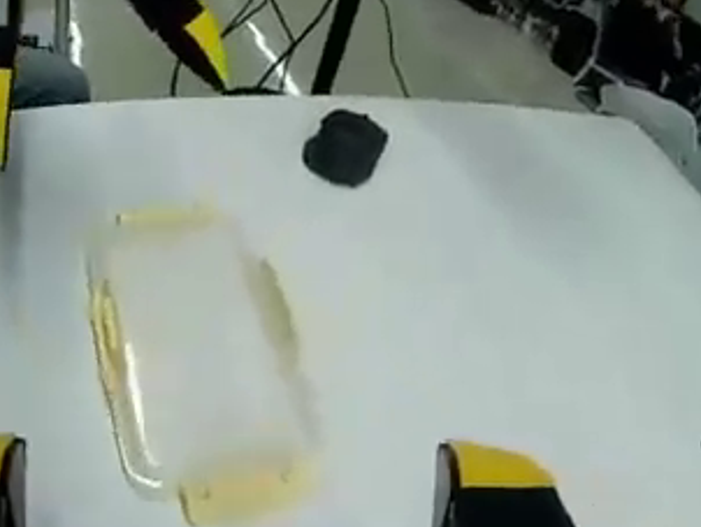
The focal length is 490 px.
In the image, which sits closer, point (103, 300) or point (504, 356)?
point (103, 300)

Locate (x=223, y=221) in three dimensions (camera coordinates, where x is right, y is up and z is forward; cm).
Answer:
(-9.0, 2.9, 34.0)

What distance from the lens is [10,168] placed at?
0.293 m

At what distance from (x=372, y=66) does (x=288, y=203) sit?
6.688ft

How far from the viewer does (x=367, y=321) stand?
331 millimetres

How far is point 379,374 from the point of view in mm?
307

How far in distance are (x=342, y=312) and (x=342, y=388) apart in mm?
57

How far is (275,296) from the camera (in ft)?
1.020

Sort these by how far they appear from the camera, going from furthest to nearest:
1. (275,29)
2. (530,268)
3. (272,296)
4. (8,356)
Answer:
(275,29), (530,268), (272,296), (8,356)

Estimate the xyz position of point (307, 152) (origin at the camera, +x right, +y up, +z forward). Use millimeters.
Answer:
(-36, 95, 412)

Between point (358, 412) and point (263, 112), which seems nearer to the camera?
point (358, 412)

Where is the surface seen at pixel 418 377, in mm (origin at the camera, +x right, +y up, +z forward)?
(47, -75, 317)

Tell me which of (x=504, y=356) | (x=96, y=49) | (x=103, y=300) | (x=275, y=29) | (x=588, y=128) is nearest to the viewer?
(x=103, y=300)

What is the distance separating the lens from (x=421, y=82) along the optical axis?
2.284 m

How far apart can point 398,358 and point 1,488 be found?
0.881 ft

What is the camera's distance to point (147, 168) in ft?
1.136

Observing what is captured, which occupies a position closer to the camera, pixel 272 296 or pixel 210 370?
pixel 210 370

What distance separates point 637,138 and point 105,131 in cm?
99.3

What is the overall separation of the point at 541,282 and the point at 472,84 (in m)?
2.358

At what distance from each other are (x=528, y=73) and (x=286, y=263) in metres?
3.313

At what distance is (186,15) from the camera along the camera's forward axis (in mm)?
219

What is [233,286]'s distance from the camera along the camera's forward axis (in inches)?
12.07

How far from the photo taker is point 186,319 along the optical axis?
10.98 inches
